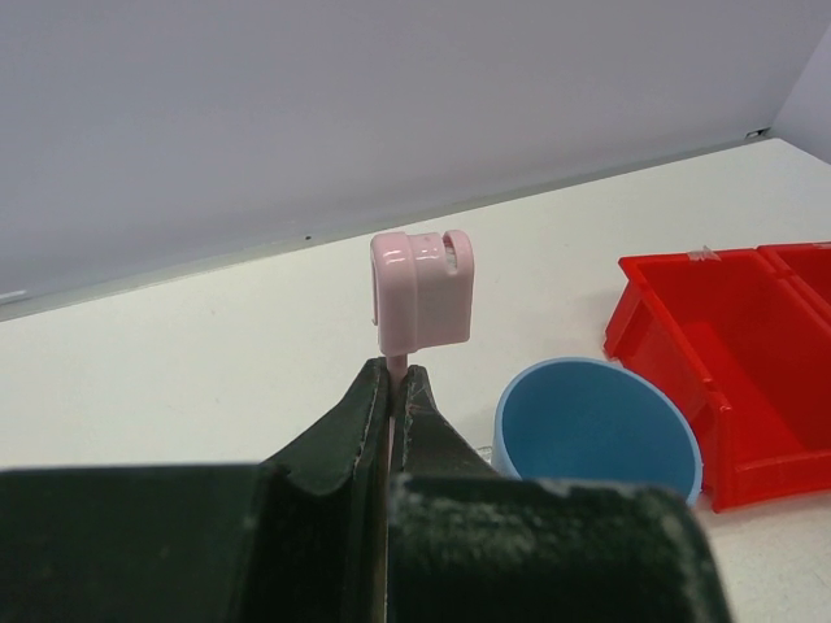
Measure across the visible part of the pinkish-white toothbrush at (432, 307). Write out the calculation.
Physical size ≈ 2.2 cm
Edges: (374, 311), (471, 305)
Size in pixels = sqrt((471 - 374)^2 + (311 - 305)^2) = 97 px
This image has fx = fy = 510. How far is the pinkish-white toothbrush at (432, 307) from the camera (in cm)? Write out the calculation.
Distance = focal length * physical size / size in pixels = 510 * 2.2 / 97 = 11.6 cm
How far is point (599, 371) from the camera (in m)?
0.249
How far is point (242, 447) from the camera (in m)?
0.353
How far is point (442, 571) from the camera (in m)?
0.030
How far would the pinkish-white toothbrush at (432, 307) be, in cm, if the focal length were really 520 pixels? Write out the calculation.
Distance = focal length * physical size / size in pixels = 520 * 2.2 / 97 = 11.8 cm
